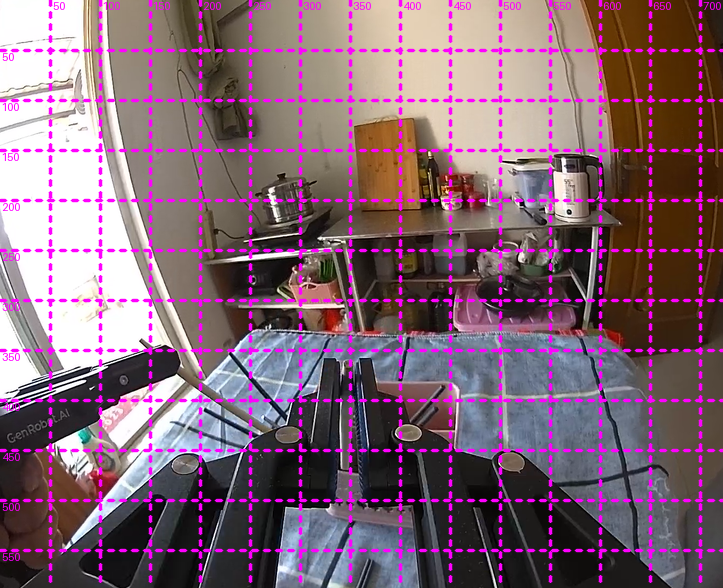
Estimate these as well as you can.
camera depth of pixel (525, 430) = 379 mm
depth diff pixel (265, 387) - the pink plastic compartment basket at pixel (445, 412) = 246 mm
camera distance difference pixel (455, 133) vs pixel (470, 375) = 891 mm
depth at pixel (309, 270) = 1475 mm
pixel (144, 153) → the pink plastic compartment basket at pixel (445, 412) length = 1521 mm
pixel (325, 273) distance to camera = 1443 mm
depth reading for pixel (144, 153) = 1142 mm
